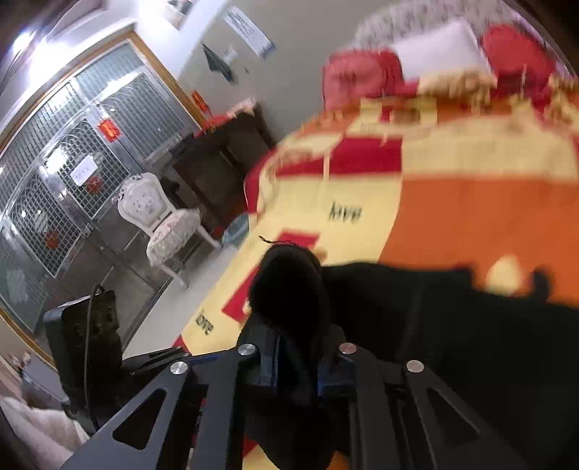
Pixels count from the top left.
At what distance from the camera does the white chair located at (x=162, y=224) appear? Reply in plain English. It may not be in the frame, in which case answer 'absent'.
The estimated depth of the white chair located at (x=162, y=224) from the camera is 5.4 ft.
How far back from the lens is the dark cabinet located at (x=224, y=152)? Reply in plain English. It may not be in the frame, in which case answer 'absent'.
In this image, the depth of the dark cabinet located at (x=224, y=152) is roughly 7.6 ft.
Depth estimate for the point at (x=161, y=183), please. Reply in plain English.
Along the camera's viewing axis, the point at (x=161, y=183) is 5.6 ft out.
